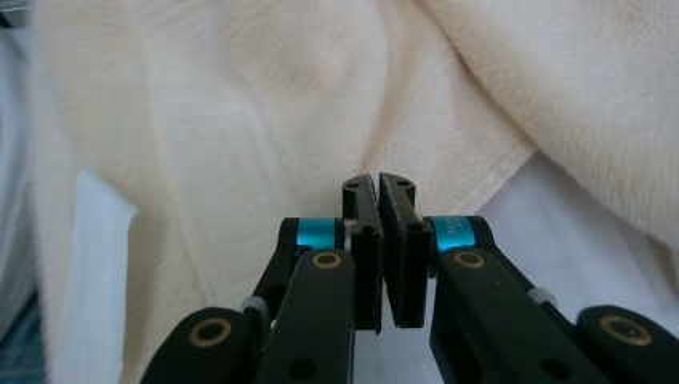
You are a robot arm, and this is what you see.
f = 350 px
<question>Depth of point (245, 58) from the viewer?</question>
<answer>17.4 cm.</answer>
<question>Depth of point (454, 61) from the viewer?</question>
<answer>17.6 cm.</answer>
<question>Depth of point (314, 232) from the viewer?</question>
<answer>8.7 cm.</answer>
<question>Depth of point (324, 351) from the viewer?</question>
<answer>4.9 cm.</answer>
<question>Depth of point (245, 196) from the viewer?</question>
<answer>14.9 cm.</answer>
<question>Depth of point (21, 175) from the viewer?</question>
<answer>19.7 cm.</answer>
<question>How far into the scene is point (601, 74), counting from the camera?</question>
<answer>15.5 cm.</answer>
